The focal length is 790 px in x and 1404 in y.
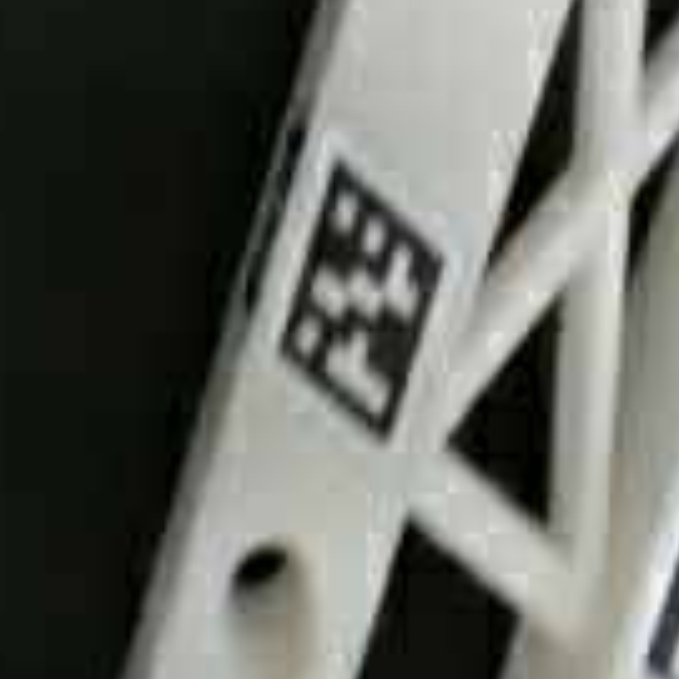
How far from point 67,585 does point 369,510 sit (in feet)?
0.196

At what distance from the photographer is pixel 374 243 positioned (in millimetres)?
129

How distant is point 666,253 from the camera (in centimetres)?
15.4

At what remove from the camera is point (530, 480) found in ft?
0.529

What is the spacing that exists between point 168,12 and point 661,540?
10.2 cm

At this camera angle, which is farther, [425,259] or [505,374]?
[505,374]

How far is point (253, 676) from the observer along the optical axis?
13.4 cm

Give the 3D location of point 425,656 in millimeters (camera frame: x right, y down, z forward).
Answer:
(17, 37, 164)

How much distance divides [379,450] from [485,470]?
0.035m

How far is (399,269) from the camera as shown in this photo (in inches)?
5.14

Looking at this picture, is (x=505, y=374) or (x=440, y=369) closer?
(x=440, y=369)

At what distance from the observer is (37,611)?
148 millimetres

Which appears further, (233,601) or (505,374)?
(505,374)

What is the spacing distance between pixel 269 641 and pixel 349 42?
5.8cm

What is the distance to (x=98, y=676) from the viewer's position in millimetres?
151

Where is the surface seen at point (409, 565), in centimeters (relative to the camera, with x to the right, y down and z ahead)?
(1.4, 2.6, 16.0)

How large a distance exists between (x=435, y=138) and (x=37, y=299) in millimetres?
73

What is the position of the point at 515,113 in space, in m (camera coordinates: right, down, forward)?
(0.028, -0.021, 0.131)

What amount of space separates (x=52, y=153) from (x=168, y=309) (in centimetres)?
2.6

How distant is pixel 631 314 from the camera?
0.515 ft

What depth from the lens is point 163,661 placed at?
130 millimetres
